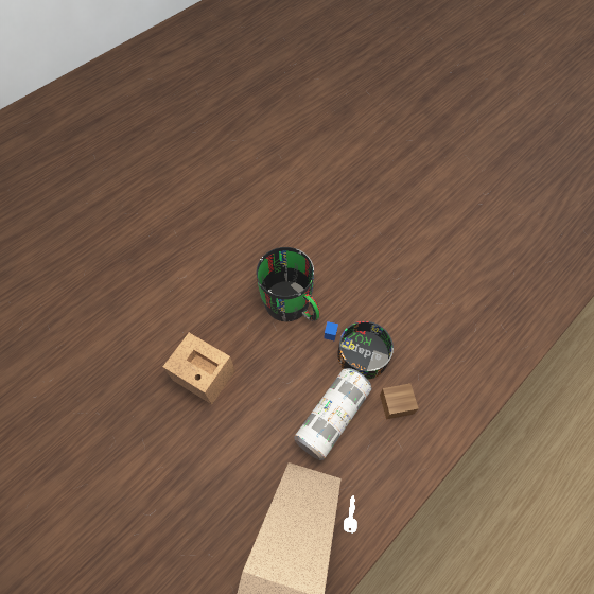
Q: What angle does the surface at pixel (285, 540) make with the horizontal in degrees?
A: 57
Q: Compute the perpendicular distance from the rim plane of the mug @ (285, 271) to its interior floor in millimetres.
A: 98
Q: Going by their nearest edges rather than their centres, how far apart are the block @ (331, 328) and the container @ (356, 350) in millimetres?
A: 10
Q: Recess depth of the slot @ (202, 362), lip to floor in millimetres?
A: 21
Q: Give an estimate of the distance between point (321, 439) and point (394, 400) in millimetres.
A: 127
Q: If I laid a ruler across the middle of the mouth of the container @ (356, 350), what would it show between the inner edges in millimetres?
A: 80
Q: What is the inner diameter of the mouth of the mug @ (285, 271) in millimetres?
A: 86
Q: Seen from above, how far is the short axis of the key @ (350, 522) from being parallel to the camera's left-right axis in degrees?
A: 10
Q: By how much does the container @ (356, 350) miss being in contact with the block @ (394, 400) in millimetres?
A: 28
